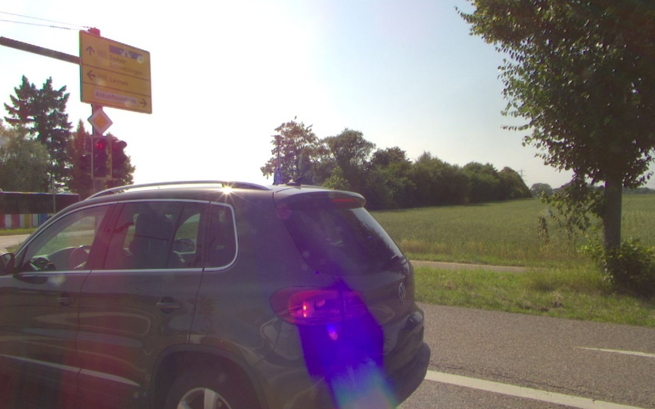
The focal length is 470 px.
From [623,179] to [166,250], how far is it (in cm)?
836

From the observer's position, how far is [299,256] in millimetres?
2381

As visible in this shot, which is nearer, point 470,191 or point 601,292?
point 601,292

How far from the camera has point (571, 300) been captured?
7.88 meters

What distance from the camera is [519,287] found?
9045 millimetres

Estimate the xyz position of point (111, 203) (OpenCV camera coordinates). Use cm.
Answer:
(-147, -1, 307)

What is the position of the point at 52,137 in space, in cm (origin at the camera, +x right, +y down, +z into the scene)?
(-3704, -867, 6000)

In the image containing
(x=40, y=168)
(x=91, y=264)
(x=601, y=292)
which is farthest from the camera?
(x=40, y=168)

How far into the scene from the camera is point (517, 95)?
9824mm

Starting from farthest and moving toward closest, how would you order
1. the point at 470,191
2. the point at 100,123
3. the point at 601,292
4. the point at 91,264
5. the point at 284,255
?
the point at 470,191, the point at 100,123, the point at 601,292, the point at 91,264, the point at 284,255

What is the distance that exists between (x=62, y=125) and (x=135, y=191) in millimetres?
65459

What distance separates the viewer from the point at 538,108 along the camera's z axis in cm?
901

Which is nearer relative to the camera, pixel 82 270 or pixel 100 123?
pixel 82 270

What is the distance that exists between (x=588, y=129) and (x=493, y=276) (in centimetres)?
339

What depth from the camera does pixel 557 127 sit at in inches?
357

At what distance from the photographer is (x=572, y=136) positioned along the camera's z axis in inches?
337

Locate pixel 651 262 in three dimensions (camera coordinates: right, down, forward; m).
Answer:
(5.53, 0.96, 8.47)

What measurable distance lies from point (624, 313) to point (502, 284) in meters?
2.49

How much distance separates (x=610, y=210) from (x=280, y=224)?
8.12m

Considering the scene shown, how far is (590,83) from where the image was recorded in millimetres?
7575

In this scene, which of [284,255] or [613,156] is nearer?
[284,255]

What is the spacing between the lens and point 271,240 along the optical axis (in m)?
2.45

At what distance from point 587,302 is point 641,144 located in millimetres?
2927
